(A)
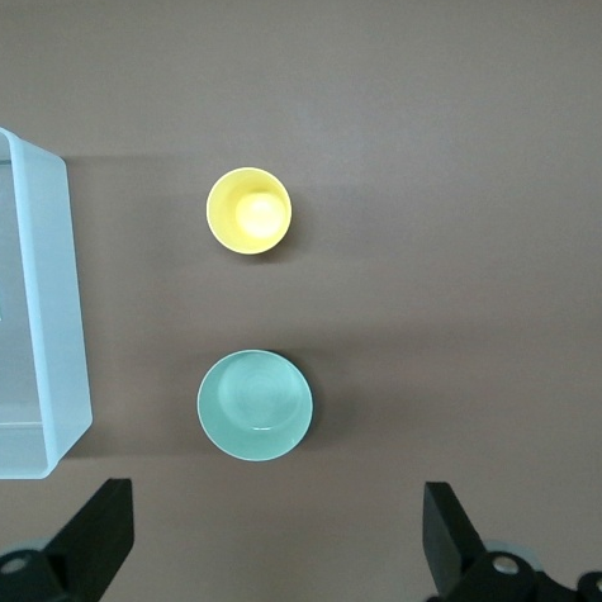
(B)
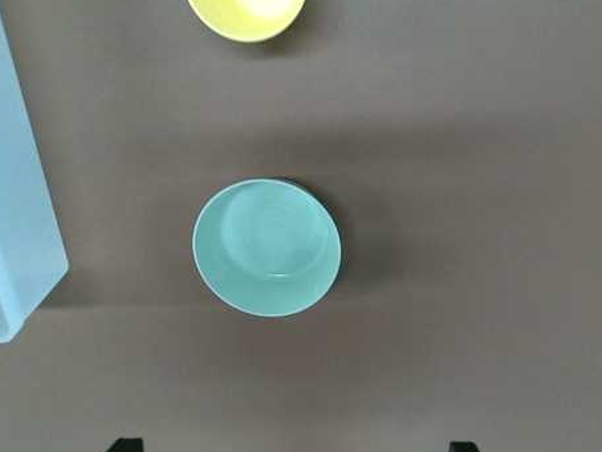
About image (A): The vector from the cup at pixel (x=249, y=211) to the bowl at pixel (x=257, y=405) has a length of 22.0 centimeters.
